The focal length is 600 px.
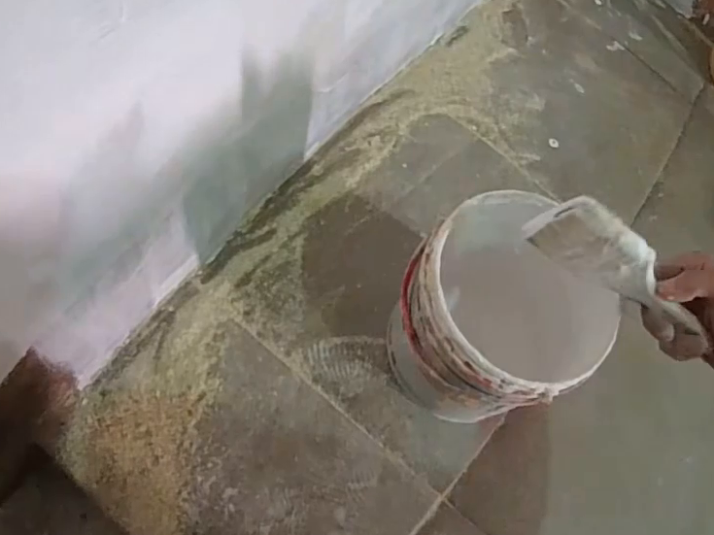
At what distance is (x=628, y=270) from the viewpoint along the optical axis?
1.297ft

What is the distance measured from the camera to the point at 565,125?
2.666 ft

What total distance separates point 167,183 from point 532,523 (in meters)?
0.50

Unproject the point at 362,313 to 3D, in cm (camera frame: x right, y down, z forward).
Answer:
(0.6, 5.0, 65.0)

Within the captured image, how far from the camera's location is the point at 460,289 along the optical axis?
0.65m

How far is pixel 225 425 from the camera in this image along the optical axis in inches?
22.84

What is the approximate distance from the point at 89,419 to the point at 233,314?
0.623 feet

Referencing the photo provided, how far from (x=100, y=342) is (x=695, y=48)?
1.12 metres

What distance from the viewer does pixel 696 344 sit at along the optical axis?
0.42 meters

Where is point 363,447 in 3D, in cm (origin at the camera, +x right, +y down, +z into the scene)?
(0.8, 18.4, 59.6)

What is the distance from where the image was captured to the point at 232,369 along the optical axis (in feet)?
1.99

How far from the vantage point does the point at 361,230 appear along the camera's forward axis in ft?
2.26

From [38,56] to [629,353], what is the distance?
2.257 feet

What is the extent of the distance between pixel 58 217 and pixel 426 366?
32.4 centimetres

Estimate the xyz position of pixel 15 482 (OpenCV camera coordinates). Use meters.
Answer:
(-0.385, 0.236, 0.564)

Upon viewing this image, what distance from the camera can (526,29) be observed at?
880mm

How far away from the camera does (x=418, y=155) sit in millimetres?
741
